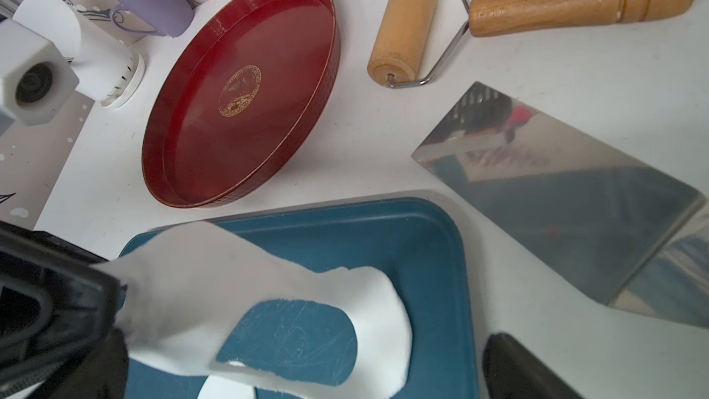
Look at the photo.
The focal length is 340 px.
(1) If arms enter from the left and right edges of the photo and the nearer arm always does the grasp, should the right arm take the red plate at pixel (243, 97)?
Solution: no
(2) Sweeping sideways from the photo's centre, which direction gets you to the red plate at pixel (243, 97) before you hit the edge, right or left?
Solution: left
